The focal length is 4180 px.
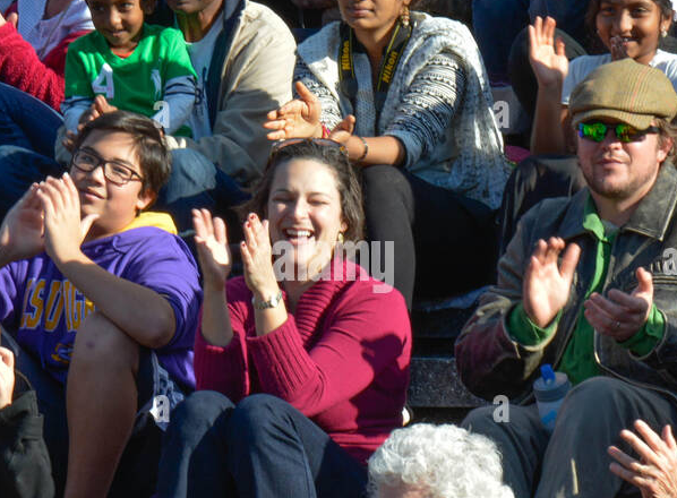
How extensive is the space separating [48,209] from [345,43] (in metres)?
1.98

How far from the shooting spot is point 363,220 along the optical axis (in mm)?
11393

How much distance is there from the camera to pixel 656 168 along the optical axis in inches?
417

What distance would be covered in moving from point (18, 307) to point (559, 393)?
6.36 ft

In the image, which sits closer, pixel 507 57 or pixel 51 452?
pixel 51 452

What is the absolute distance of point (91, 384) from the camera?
421 inches

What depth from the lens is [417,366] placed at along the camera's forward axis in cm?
1178

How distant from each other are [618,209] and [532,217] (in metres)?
0.34

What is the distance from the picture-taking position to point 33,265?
11.7m

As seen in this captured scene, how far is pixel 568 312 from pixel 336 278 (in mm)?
642

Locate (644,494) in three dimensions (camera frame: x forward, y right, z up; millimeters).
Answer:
(8611, 631, -505)

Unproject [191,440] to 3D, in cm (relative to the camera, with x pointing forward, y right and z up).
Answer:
(973, -34, -45)

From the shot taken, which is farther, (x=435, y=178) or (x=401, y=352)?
(x=435, y=178)

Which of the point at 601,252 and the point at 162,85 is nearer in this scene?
the point at 601,252

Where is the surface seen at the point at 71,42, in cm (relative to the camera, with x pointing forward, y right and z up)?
(1400, -89, 69)

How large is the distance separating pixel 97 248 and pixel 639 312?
91.7 inches

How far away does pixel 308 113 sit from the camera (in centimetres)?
1212

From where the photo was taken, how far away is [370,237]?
37.8 ft

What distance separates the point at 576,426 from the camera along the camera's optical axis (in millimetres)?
9535

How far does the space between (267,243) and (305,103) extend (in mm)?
1935

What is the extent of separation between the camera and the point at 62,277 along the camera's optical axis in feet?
37.9
